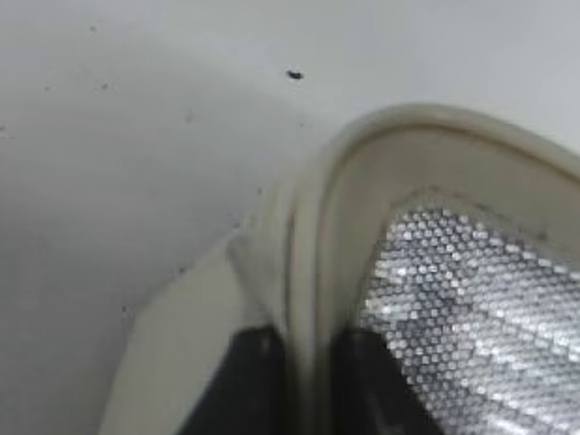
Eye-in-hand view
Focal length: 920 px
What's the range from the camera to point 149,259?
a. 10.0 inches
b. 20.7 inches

a. 10.0 inches

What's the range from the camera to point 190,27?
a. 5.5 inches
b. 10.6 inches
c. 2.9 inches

b. 10.6 inches

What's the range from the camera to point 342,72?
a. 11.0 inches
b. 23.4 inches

a. 11.0 inches

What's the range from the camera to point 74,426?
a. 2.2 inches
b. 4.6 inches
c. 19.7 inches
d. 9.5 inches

d. 9.5 inches

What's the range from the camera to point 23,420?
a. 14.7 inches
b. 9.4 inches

b. 9.4 inches

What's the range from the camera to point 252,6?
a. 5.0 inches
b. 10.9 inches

b. 10.9 inches

